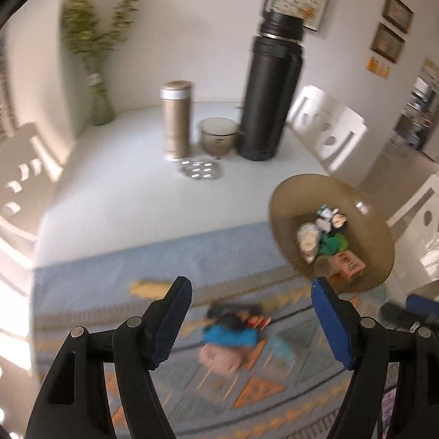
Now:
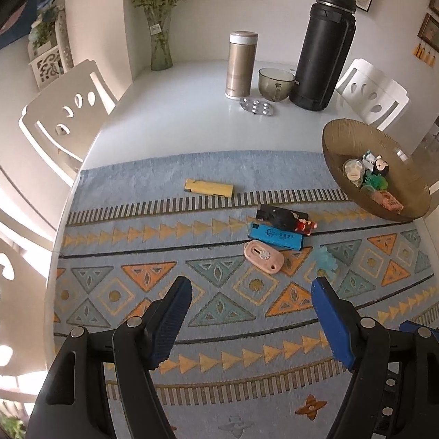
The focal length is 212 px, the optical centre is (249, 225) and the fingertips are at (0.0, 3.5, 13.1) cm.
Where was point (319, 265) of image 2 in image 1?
[277, 354]
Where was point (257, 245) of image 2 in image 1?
[211, 348]
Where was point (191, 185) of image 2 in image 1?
[137, 289]
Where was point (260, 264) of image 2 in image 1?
[217, 367]
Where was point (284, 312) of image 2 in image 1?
[248, 403]
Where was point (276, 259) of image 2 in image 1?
[232, 359]
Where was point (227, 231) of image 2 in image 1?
[180, 335]
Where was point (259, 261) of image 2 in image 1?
[216, 363]
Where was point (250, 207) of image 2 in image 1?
[200, 306]
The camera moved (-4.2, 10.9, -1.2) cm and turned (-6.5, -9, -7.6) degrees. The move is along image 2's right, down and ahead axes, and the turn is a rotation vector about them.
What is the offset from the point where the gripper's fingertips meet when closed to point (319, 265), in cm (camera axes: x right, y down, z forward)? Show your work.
In image 1: (277, 354)
Lens distortion: too large to triangulate
Depth by eye ≈ 28.9 cm
Right of the camera ≈ 10.0 cm
Down from the camera ≈ 5.9 cm
From the fingertips = (right, down, depth) - fingertips = (10.0, 5.9, 28.9) - (0.0, 3.5, 13.1) = (10.0, 2.4, 15.8) cm
Is that point where the fingertips would close? no
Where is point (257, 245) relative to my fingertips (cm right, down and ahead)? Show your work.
In image 1: (211, 348)
Lens distortion: too large to triangulate
Depth by eye ≈ 29.1 cm
Right of the camera = (x - centre x) * depth / focal length = (257 - 249) * 29.1 / 212 = 1.1 cm
Down from the camera = (y - centre y) * depth / focal length = (245 - 225) * 29.1 / 212 = 2.7 cm
From the fingertips = (right, down, depth) - fingertips = (1.1, 2.7, 29.1) - (0.0, 3.5, 13.1) = (1.1, -0.8, 16.0) cm
Is that point where the fingertips would close? no
